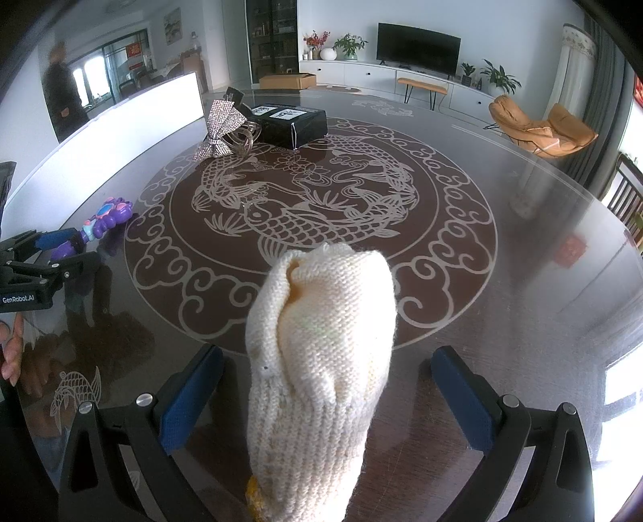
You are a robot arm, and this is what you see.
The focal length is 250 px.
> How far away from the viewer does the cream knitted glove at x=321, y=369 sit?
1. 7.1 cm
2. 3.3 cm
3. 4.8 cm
1
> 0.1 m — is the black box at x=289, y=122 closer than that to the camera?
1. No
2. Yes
1
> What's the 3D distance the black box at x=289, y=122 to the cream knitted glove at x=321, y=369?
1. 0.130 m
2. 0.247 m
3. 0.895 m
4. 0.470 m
2
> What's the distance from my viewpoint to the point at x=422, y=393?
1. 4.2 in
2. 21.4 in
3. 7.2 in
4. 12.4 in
1
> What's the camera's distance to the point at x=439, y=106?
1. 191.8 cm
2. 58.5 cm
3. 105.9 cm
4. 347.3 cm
1
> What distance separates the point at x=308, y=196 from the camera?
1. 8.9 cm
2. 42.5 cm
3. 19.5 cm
3
